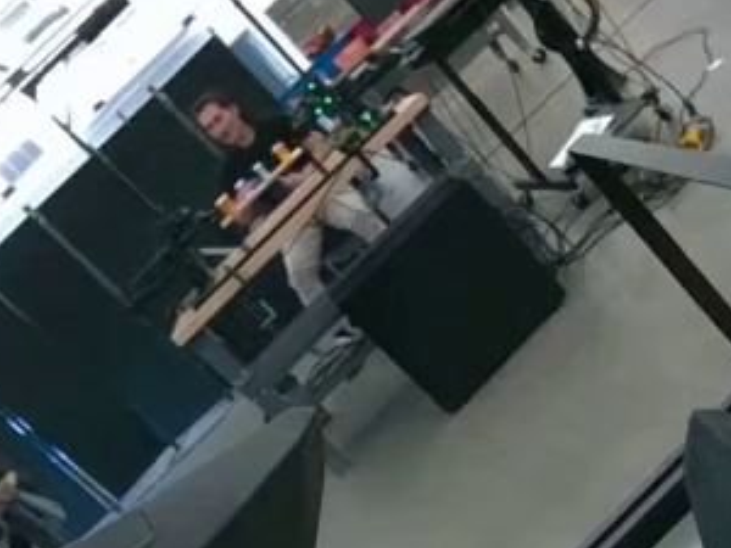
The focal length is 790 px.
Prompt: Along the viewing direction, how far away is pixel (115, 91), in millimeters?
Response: 3427 mm

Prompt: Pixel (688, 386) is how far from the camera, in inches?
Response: 65.2 in

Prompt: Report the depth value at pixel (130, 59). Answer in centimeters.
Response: 341.5 cm

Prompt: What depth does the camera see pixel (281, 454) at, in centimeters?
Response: 8.9 cm

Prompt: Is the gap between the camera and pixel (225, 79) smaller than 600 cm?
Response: yes

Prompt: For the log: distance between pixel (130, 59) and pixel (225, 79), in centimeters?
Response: 40.8 cm

